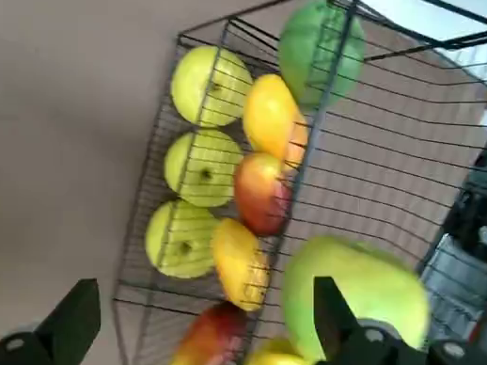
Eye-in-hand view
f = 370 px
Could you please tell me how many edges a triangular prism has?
Nine edges
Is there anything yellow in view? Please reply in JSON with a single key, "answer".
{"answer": "yes"}
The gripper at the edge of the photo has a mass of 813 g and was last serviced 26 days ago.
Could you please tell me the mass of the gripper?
The gripper has a mass of 813 g.
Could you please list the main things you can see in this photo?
Green, yellow and red fruits, wire basket, black gripper fingers
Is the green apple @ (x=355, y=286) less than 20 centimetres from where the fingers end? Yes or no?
Yes
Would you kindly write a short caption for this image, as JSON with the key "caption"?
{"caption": "Colourful fruit gathered in a dark wire basket, seen from above a gripper"}
